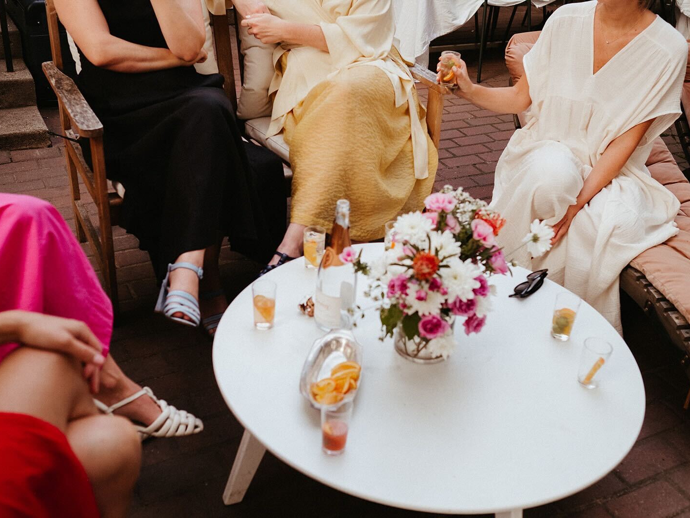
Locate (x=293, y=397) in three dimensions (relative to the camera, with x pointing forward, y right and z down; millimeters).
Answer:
(1369, -109, 290)

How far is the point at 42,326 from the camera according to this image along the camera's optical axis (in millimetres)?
1164

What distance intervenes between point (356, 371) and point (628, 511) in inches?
35.7

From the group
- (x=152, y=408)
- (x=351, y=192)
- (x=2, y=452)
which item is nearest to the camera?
(x=2, y=452)

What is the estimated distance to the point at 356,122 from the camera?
234 centimetres

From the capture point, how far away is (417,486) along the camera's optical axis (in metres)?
1.18

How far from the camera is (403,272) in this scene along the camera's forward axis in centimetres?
130

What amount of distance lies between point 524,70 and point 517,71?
0.08 meters

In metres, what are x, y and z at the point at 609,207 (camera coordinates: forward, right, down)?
(2.24, 0.90, -0.17)

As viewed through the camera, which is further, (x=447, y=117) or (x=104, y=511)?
(x=447, y=117)

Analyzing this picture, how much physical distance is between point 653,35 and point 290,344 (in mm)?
1682

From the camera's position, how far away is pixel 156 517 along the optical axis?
1.60 m

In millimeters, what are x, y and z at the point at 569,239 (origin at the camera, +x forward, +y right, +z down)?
(2326, 794, -69)

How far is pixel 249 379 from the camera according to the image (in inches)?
55.5

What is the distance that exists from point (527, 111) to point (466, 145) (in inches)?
47.6

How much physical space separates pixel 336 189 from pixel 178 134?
1.93ft

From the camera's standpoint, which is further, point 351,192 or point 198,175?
point 351,192

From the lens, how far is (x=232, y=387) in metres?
1.38

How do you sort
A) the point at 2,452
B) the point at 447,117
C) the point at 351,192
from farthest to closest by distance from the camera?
the point at 447,117 > the point at 351,192 > the point at 2,452

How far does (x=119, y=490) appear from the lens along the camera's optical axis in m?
1.23

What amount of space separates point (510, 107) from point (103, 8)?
1.56 meters

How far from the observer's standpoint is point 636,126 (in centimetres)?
228
